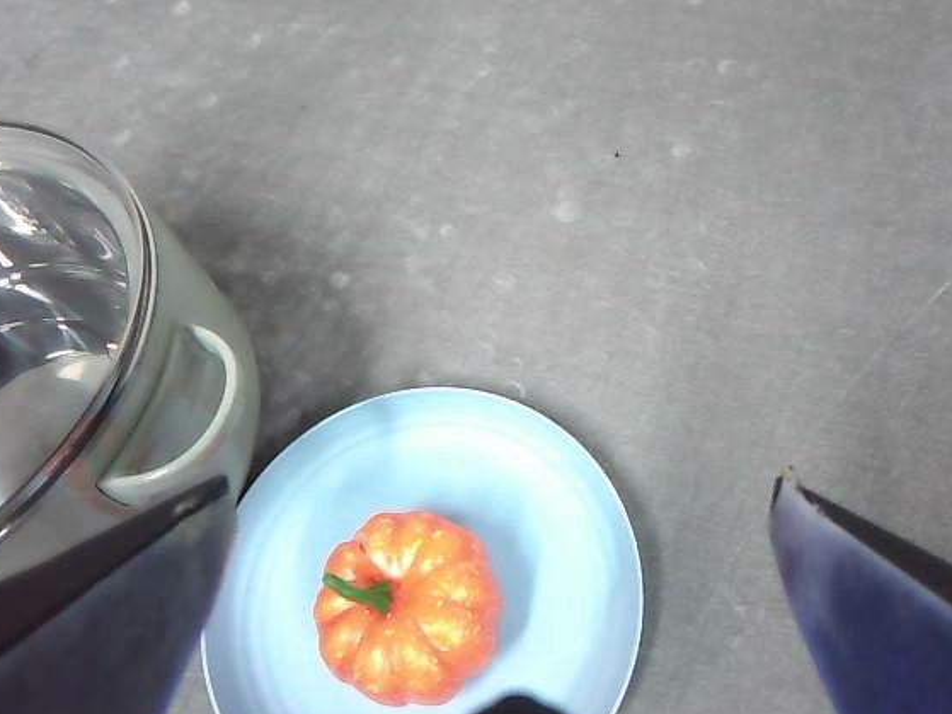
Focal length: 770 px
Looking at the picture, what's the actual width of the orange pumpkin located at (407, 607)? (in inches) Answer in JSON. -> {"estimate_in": 3.0}
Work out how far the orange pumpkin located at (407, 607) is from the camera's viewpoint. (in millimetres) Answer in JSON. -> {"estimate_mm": 312}
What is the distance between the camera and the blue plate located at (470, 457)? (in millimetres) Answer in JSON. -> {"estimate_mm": 398}
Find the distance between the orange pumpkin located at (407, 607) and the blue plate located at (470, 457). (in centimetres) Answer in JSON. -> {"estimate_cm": 10.1}
